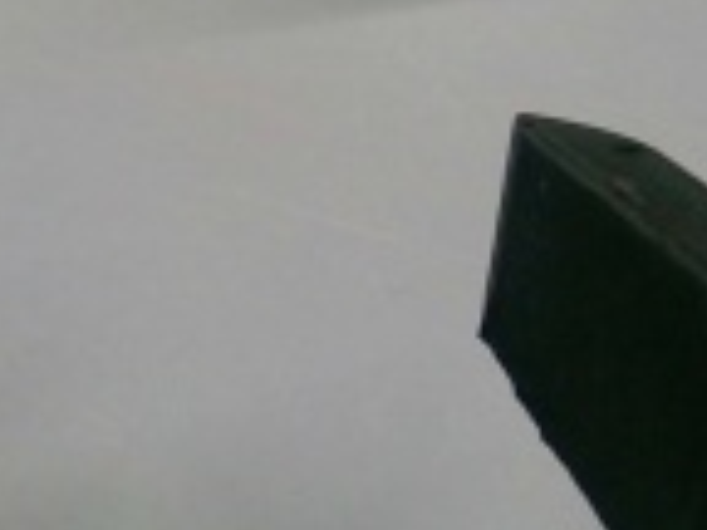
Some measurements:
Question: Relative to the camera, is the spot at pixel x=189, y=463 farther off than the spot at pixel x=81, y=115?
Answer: No

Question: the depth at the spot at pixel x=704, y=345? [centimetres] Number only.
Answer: 8.6

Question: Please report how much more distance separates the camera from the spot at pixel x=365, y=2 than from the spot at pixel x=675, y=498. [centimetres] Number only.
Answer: 18.3

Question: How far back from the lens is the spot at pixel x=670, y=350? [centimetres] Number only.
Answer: 9.1

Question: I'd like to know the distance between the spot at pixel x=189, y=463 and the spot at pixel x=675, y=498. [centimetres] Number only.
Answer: 8.7

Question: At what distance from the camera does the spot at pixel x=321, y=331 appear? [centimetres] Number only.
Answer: 18.9

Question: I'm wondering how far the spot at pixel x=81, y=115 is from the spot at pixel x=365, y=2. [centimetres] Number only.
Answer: 9.1

